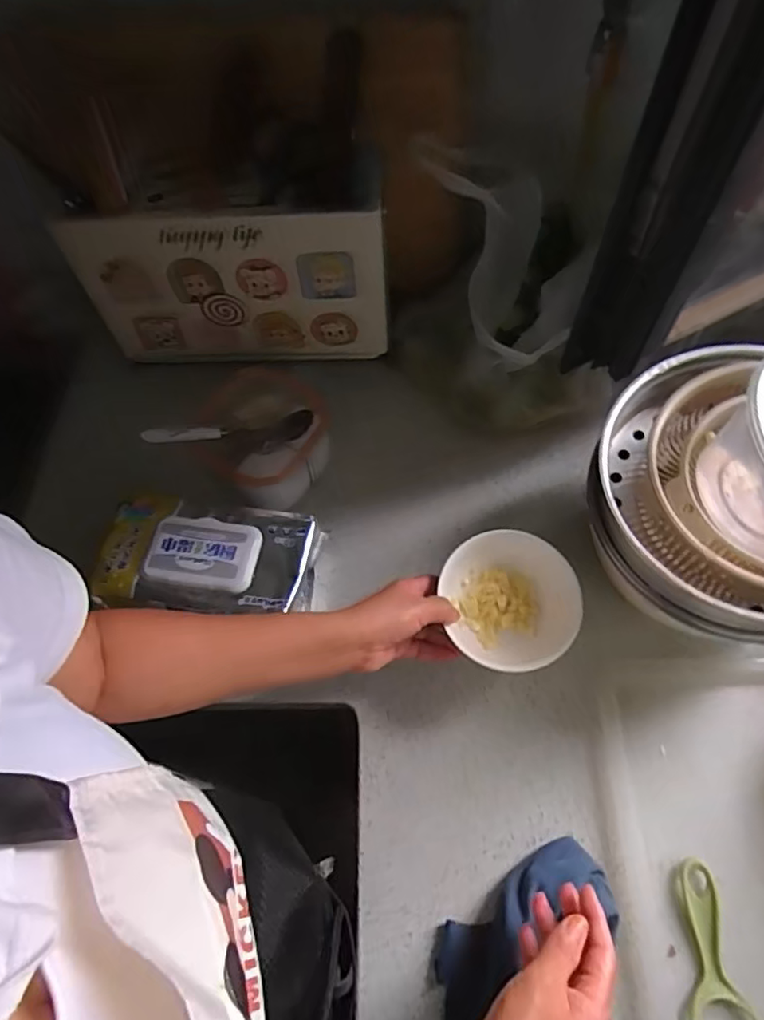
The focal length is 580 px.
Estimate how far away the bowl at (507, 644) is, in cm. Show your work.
Edges: (438, 595), (582, 595)
Real size: about 13.5 cm
Size in the image = 582 - 438 = 144 px
Distance from the camera = focal length * real size / size in the image = 580 * 13.5 / 144 = 54.4 cm
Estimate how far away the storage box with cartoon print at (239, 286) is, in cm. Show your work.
Edges: (70, 268), (385, 262)
Real size: about 36.7 cm
Size in the image = sqrt((385 - 70)^2 + (268 - 262)^2) = 315 px
Distance from the camera = focal length * real size / size in the image = 580 * 36.7 / 315 = 67.6 cm
